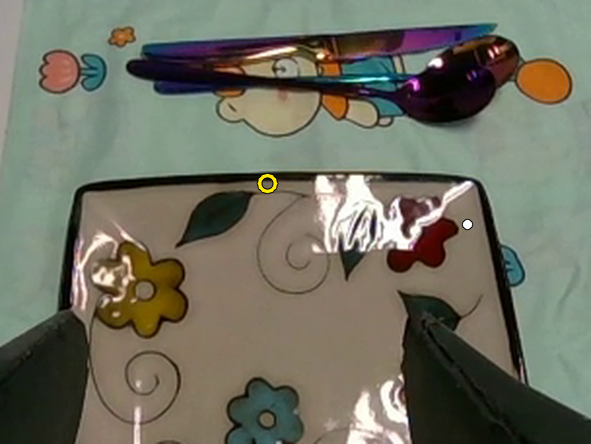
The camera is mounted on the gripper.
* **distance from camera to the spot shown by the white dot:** 39.0 cm
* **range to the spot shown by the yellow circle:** 39.2 cm
